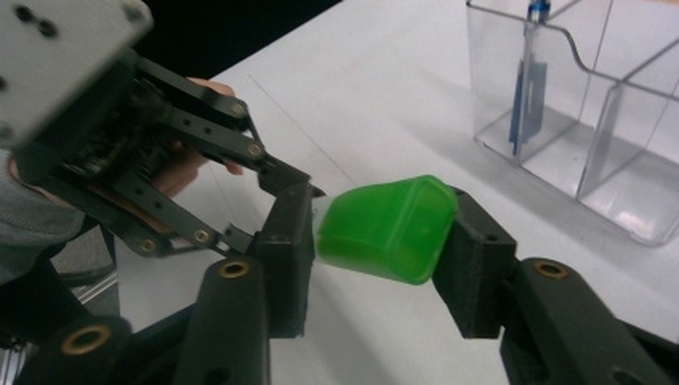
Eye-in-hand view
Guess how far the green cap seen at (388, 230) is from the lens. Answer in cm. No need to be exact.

8 cm.

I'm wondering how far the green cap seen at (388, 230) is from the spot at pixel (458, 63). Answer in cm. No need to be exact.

29 cm.

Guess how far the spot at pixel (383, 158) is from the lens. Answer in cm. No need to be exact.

28 cm.

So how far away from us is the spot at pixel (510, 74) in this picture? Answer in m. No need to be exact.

0.19 m.

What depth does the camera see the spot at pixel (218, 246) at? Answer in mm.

153 mm.

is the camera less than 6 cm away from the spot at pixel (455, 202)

No.

